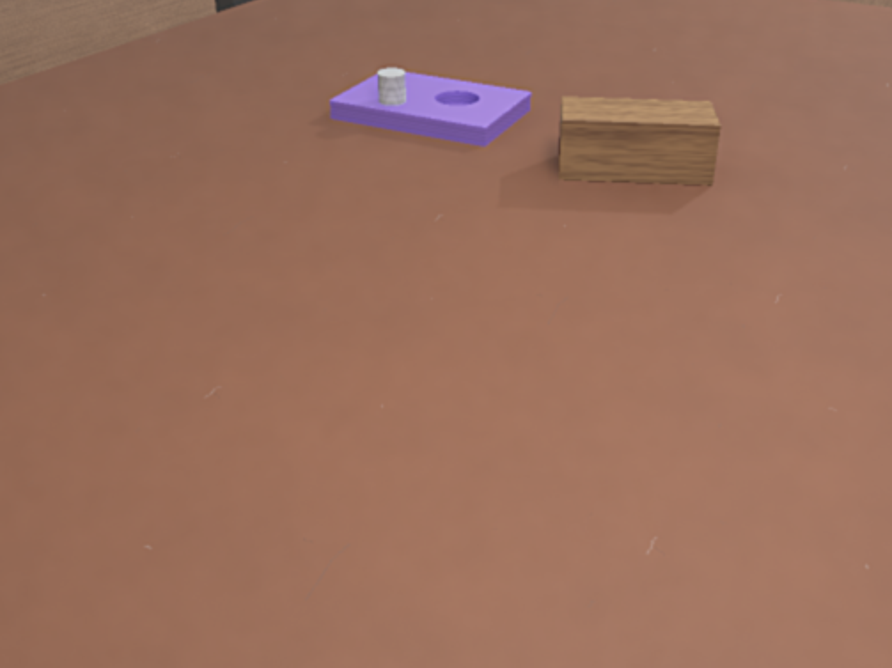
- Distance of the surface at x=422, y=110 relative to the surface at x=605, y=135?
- 0.15 m
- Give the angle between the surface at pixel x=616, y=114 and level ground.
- 2 degrees
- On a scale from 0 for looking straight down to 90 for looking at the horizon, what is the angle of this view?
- 58 degrees
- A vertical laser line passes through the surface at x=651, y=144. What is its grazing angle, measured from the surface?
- 0 degrees
